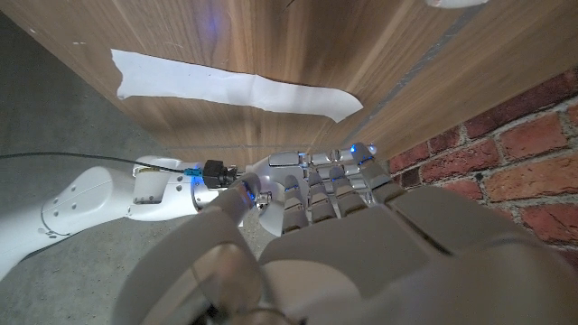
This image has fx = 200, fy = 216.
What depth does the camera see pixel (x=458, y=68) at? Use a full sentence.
In this image, the depth of pixel (x=458, y=68) is roughly 30.0 centimeters.
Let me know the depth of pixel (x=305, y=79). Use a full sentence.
From the viewpoint of this photo, pixel (x=305, y=79) is 30.8 centimeters away.
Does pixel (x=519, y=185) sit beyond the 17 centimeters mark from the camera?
yes
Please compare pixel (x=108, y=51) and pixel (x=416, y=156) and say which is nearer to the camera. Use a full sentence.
Looking at pixel (x=108, y=51) and pixel (x=416, y=156), what sits nearer the lens is pixel (x=108, y=51).
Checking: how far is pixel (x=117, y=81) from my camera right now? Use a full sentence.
In this image, the depth of pixel (x=117, y=81) is roughly 29.0 centimeters.
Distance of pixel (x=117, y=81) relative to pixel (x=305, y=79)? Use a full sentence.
The distance of pixel (x=305, y=79) from pixel (x=117, y=81) is about 27.3 centimeters.
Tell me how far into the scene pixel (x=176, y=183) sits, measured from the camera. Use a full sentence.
The camera depth at pixel (x=176, y=183) is 28.7 centimeters.
